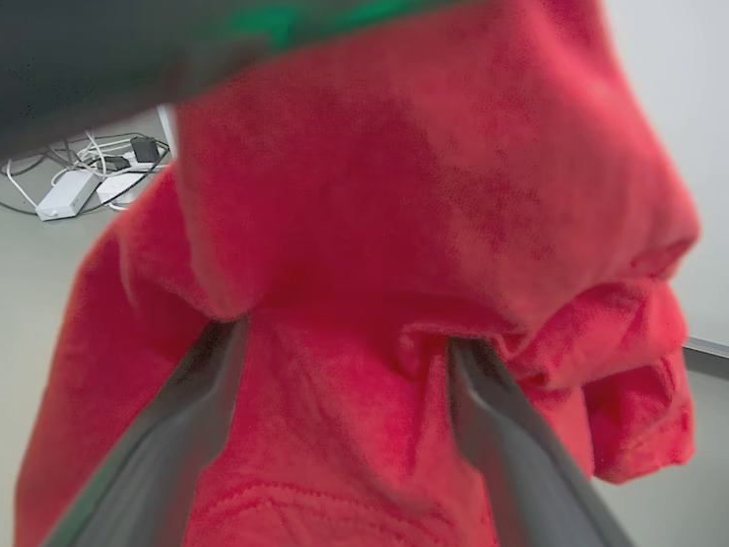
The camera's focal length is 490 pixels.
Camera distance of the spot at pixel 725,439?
The distance between the lens and the spot at pixel 725,439 is 61.3 centimeters.

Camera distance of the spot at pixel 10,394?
The distance between the lens and the spot at pixel 10,394 is 71.0 centimeters.

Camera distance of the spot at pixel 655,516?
The distance between the lens and the spot at pixel 655,516 is 54.0 centimeters.

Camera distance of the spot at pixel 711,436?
The distance between the lens and the spot at pixel 711,436 is 61.6 centimeters.

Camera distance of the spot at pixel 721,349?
The distance between the lens and the spot at pixel 721,349 is 63.2 centimeters.

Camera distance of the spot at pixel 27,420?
The distance between the lens and the spot at pixel 27,420 is 67.4 centimeters.

